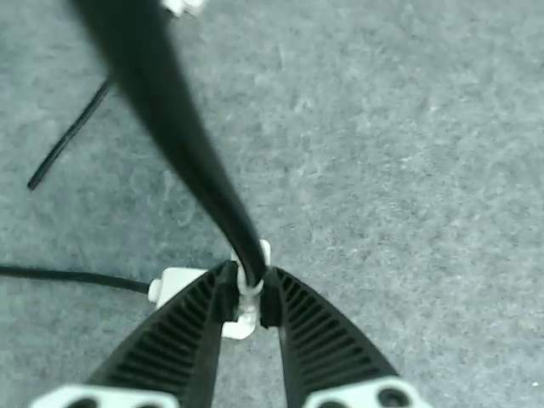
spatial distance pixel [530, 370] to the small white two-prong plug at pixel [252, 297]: 0.15 m
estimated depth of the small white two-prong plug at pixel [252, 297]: 0.13 m
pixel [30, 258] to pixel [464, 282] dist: 0.23 m
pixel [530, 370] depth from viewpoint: 0.19 m
